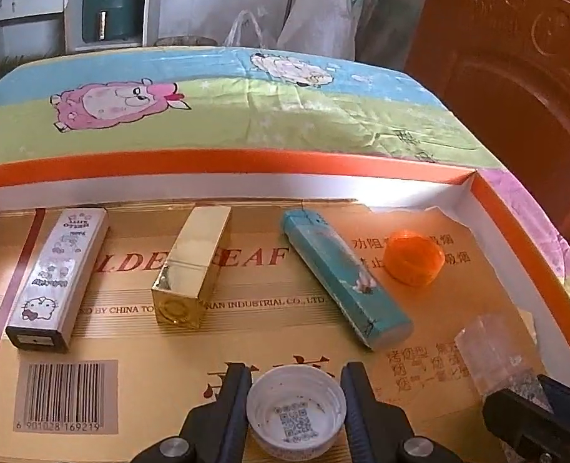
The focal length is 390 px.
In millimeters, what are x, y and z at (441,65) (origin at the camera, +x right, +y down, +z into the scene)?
(350, -390, 767)

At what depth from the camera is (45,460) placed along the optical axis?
9.1 cm

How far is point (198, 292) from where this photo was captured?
134 mm

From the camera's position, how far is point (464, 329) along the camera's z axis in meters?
0.149

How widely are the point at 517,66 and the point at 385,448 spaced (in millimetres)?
715

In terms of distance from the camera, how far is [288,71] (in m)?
0.400

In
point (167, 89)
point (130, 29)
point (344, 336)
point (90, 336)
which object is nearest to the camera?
point (90, 336)

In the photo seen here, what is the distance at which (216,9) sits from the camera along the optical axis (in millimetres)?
1624

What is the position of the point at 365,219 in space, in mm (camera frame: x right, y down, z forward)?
(45, -7, 213)

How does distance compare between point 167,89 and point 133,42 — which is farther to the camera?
point 133,42

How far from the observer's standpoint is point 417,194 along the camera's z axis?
0.739 feet

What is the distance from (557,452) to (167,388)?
13.4cm

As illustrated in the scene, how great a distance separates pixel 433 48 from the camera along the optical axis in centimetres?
78.5

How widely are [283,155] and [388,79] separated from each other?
0.336 metres

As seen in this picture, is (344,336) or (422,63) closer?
(344,336)

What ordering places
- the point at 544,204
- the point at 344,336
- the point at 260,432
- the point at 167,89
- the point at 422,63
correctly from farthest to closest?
the point at 422,63 → the point at 544,204 → the point at 167,89 → the point at 344,336 → the point at 260,432

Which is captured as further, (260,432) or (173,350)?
(173,350)

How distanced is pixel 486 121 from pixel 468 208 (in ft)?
1.797

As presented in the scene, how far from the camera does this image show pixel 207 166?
19.1 cm

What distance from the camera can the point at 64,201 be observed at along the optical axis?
0.181 metres

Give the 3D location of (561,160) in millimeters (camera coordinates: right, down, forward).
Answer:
(434, -126, 486)

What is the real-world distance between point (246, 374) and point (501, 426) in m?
0.098

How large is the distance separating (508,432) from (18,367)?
0.186m
